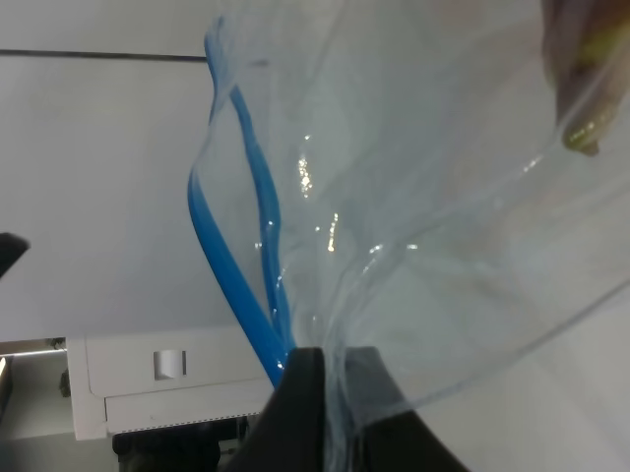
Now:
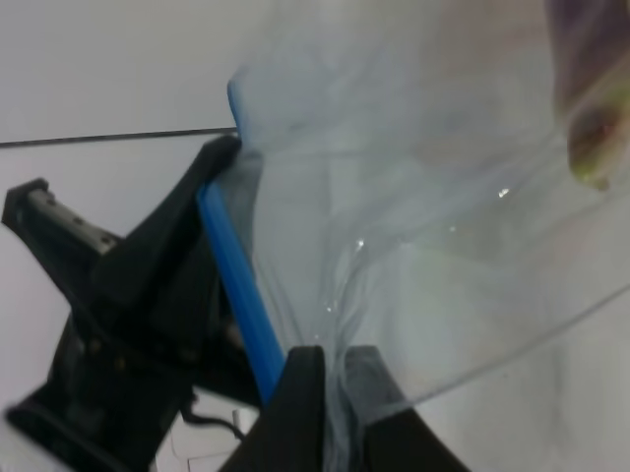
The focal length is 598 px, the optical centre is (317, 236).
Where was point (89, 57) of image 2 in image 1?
out of view
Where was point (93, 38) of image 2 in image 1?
out of view
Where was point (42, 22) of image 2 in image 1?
out of view
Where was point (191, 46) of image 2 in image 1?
out of view
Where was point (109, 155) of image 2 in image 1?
[37, 73]
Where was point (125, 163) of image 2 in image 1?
[54, 83]
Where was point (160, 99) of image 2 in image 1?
[97, 17]
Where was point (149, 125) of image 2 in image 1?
[83, 44]
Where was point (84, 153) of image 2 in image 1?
[9, 68]
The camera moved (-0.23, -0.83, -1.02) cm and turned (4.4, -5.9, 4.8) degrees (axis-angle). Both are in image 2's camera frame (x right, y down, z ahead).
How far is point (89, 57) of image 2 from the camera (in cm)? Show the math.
Match in image 1: out of view, so can't triangulate
Depth by eye ≈ 66.7 cm
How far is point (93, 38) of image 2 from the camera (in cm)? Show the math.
Match in image 1: out of view, so can't triangulate
Depth by eye ≈ 65.1 cm
